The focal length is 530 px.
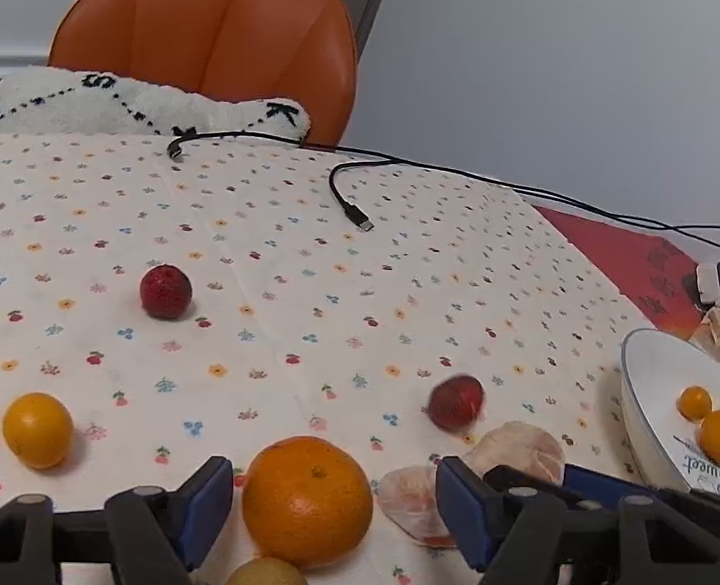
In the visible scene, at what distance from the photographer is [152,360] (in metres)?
0.211

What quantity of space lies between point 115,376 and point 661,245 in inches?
33.82

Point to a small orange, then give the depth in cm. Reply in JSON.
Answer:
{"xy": [38, 429], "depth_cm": 14.3}

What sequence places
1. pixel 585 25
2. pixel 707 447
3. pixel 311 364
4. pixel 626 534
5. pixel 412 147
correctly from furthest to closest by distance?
1. pixel 412 147
2. pixel 585 25
3. pixel 707 447
4. pixel 311 364
5. pixel 626 534

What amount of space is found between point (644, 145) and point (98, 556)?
1.100 m

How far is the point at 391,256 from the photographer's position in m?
0.366

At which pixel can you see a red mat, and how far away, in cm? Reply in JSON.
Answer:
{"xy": [628, 251], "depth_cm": 65.4}

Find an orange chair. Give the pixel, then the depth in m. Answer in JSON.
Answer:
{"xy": [207, 30], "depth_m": 0.759}

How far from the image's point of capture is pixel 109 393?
188mm

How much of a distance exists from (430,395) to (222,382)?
9.6 cm

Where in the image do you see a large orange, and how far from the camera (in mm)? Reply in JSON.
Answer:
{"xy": [307, 500], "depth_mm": 145}

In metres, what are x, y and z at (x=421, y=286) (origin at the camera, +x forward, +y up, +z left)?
(0.337, 0.004, -0.039)

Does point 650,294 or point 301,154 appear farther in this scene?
point 650,294

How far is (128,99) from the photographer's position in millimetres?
661

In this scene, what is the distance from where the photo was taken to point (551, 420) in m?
0.275

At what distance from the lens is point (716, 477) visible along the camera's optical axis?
0.924 feet

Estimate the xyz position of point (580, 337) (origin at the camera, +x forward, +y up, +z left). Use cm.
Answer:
(37.4, -3.1, -16.6)

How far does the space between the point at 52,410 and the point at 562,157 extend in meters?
1.146

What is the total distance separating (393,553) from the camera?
0.575 feet

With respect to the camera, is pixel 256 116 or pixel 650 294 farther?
pixel 256 116

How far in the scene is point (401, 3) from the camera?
153.7 centimetres
